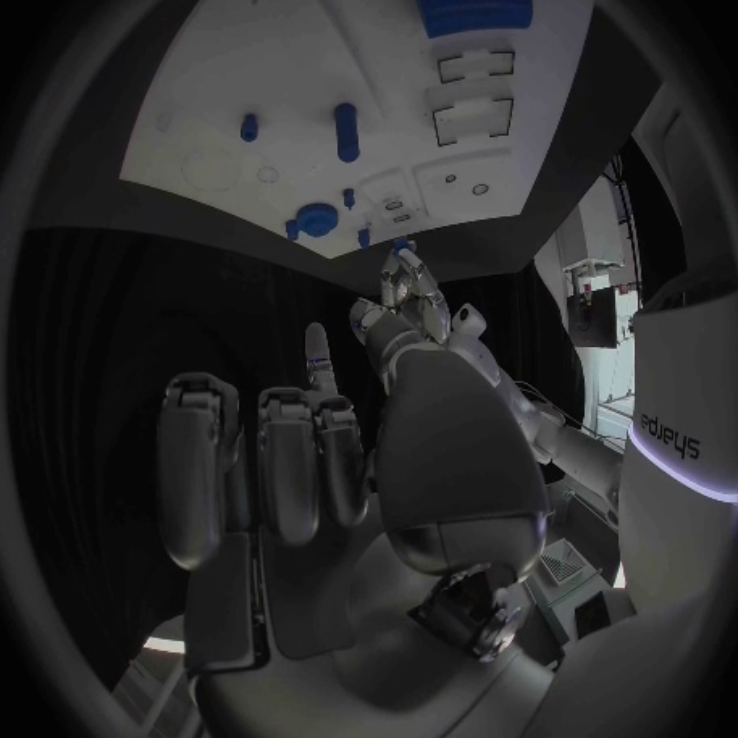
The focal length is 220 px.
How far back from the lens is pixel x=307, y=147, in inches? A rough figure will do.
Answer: 6
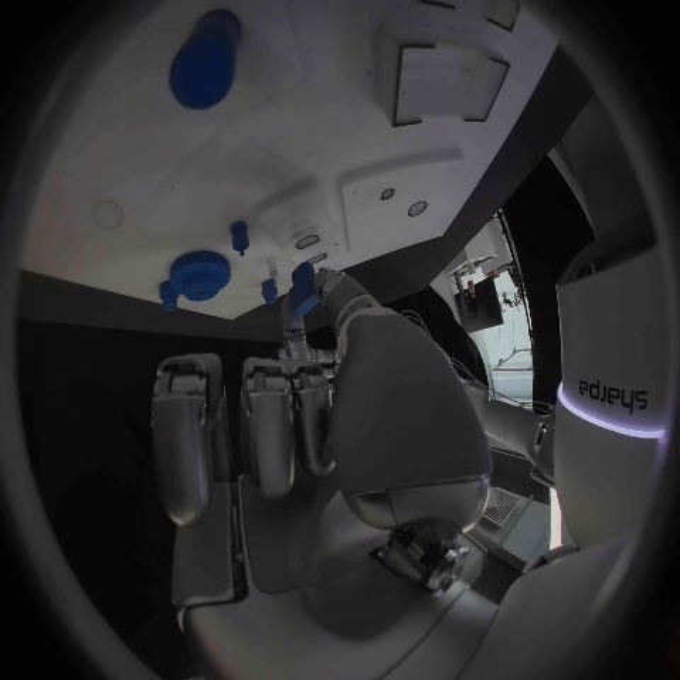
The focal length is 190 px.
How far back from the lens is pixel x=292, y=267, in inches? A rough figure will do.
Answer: 9
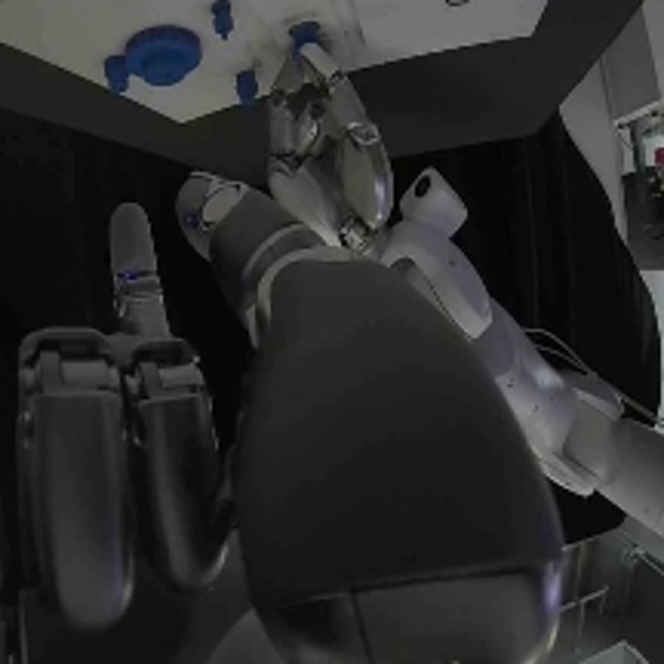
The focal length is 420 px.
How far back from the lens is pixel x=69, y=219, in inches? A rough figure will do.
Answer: 28
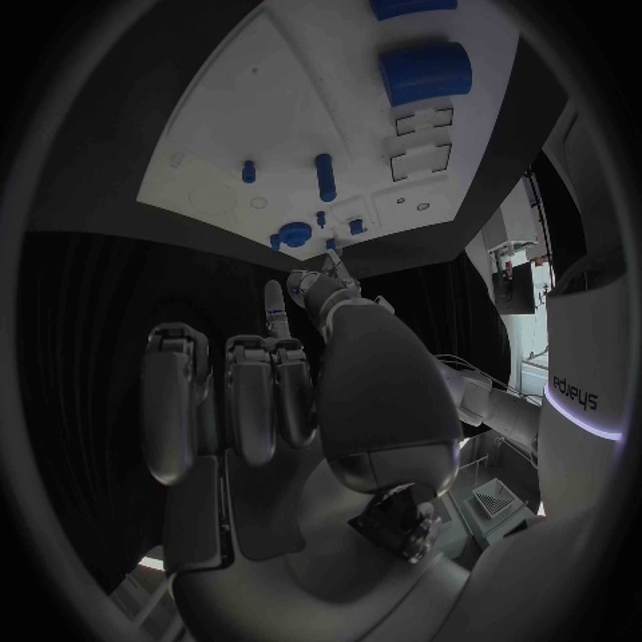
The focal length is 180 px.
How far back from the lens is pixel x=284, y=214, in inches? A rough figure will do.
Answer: 10
